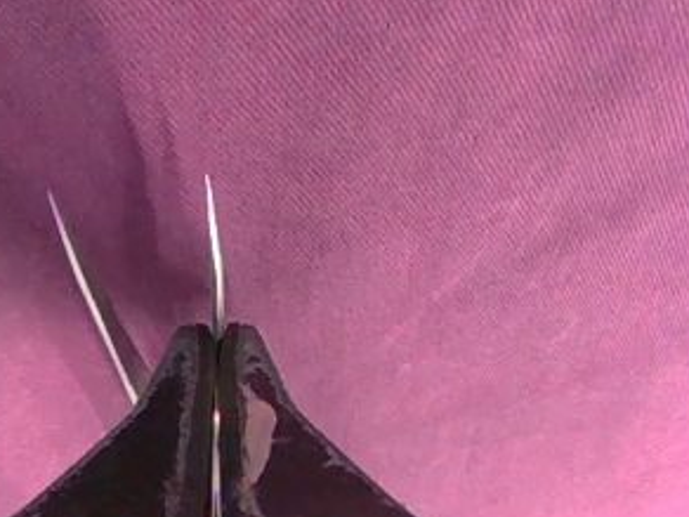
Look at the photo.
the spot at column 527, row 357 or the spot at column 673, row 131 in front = The spot at column 673, row 131.
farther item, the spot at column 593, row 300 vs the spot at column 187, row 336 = The spot at column 593, row 300.
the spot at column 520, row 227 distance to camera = 15.2 centimetres.
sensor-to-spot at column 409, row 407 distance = 19.6 centimetres.
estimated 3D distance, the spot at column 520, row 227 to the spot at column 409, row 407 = 5.7 centimetres.
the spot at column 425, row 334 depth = 17.3 centimetres.
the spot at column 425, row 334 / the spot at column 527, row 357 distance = 2.6 centimetres.
